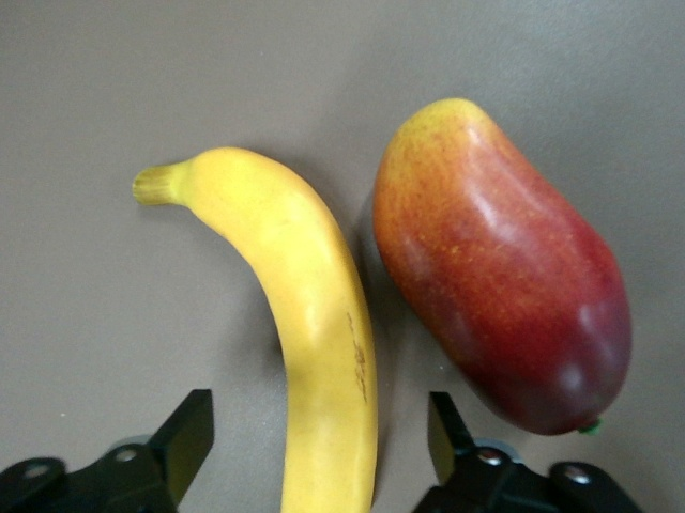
Input: How far is the spot at x=189, y=177 from me, looking through this camera?
Output: ~172 millimeters
Input: Looking at this photo, what's the depth of the banana seen at x=310, y=310?
Output: ~150 millimeters
Input: Of the spot at x=512, y=264 and the spot at x=329, y=188, which sits deeper in the scene?
Output: the spot at x=329, y=188
Input: quick check: the spot at x=401, y=269 or the spot at x=532, y=155 closer to cam?
Output: the spot at x=401, y=269
Input: Need depth of the spot at x=202, y=265 from the camera.
Output: ~196 millimeters
Input: What's the distance from my viewpoint to the spot at x=322, y=460?
Output: ~152 millimeters
Input: I'd like to know the distance between the spot at x=532, y=155 and the banana seen at x=310, y=310.
Output: ~114 millimeters
